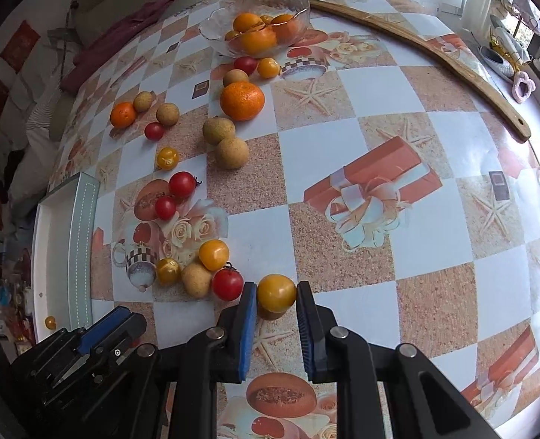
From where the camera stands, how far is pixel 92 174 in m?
0.26

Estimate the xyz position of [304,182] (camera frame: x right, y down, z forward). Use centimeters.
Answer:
(2.5, -2.7, 16.3)

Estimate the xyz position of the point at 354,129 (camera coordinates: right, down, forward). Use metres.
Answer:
(0.066, -0.072, 0.162)

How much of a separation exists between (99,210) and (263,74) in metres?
0.24

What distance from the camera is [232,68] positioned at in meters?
0.22

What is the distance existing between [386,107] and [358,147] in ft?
0.17

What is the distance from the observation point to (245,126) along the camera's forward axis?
0.19 m

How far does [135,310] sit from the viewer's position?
0.18m

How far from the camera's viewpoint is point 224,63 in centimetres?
22.5

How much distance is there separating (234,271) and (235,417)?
124 millimetres

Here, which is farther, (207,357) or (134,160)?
(134,160)

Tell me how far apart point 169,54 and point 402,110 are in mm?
345

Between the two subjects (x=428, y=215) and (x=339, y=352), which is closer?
(x=339, y=352)

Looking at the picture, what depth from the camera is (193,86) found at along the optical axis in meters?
0.23

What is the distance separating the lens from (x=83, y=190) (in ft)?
0.70

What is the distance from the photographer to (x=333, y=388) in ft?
0.40

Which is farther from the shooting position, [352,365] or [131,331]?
[131,331]

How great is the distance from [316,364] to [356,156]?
0.464 ft

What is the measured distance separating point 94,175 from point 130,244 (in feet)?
0.49

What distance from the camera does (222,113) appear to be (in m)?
0.20

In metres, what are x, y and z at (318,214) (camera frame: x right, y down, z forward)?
(0.033, -0.004, 0.155)

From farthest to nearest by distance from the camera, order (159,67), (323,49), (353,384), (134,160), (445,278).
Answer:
(159,67) > (134,160) > (323,49) > (445,278) > (353,384)

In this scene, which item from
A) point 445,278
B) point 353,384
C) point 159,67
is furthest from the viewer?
point 159,67
